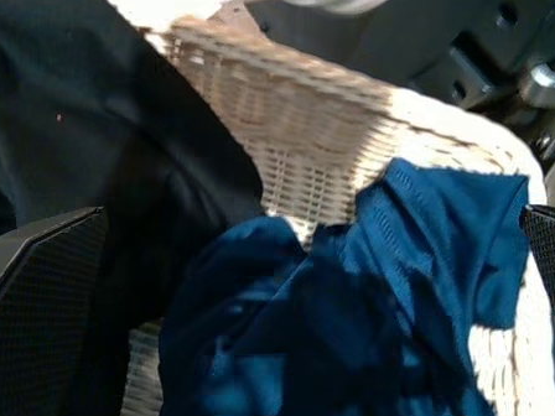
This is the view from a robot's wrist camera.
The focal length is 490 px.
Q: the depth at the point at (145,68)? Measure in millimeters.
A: Roughly 220 millimeters from the viewpoint.
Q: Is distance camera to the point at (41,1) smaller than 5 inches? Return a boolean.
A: False
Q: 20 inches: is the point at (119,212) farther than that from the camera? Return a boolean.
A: False
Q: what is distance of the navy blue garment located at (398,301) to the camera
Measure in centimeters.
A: 21.7 centimeters.
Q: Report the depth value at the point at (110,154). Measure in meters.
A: The point at (110,154) sits about 0.215 meters away.
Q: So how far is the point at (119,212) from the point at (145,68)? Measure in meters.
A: approx 0.067 meters
